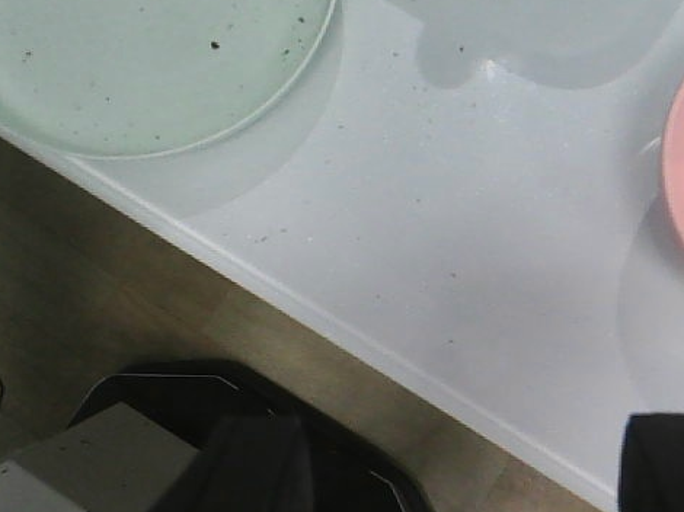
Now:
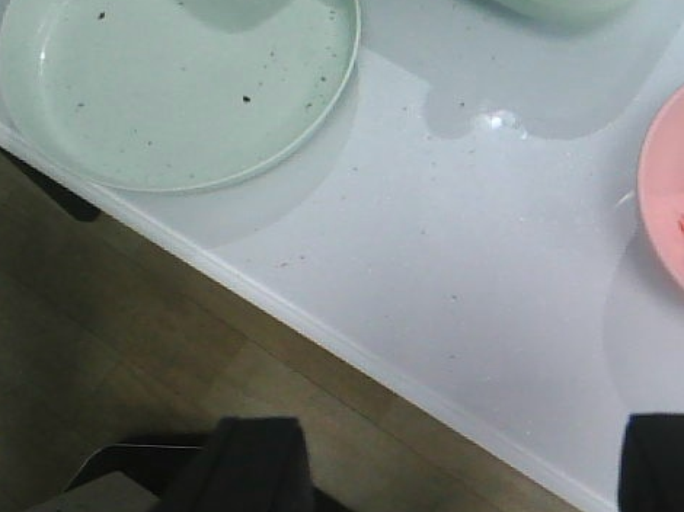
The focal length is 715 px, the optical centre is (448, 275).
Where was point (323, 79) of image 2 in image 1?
[302, 20]
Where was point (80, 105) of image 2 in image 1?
[28, 54]
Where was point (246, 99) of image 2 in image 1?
[215, 45]
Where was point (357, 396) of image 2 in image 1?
hidden
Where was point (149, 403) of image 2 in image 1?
[151, 330]
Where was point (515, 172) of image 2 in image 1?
[522, 129]
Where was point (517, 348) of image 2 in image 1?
[522, 331]
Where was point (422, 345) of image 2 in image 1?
[418, 328]
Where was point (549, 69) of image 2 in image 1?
[561, 4]
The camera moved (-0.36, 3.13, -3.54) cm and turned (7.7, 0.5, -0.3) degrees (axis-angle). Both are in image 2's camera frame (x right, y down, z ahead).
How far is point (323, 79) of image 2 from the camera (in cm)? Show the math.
In image 1: (302, 20)
Lens distortion: small
With the camera's turn undone = (302, 20) rotated by (-7.7, -0.5, 0.3) degrees = (302, 123)
Parallax in y = 123 - 79 = 44 px
Pixels from centre = 123 - 275 = -152 px
Depth = (focal length * move down - pixels from centre * move ahead) / parallax = (715 * 3.13 - (-152) * (-3.54)) / 44 = (2237.95 - 538.08) / 44 = 1699.87 / 44 = 38.6 cm
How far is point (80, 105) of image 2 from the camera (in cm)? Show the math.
In image 1: (28, 54)
Lens distortion: small
With the camera's turn undone = (28, 54) rotated by (-7.7, -0.5, 0.3) degrees = (34, 153)
Parallax in y = 153 - 105 = 48 px
Pixels from centre = 153 - 275 = -122 px
Depth = (focal length * move down - pixels from centre * move ahead) / parallax = (715 * 3.13 - (-122) * (-3.54)) / 48 = (2237.95 - 431.88) / 48 = 1806.07 / 48 = 37.6 cm
